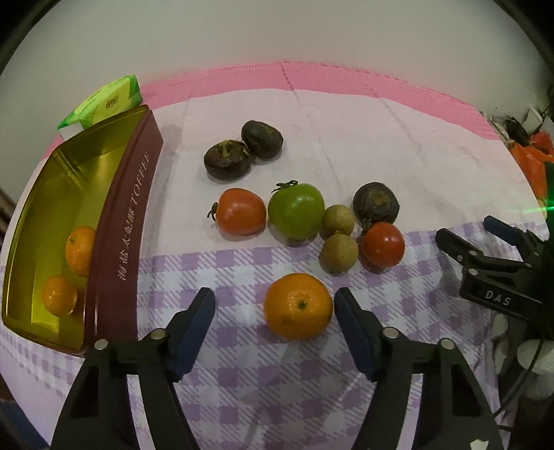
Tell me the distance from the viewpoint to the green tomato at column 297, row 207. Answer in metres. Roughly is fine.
0.13 m
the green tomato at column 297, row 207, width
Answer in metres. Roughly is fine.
0.04 m
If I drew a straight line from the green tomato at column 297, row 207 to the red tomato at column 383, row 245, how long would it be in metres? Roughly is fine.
0.06 m
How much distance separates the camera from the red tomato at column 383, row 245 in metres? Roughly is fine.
0.12 m
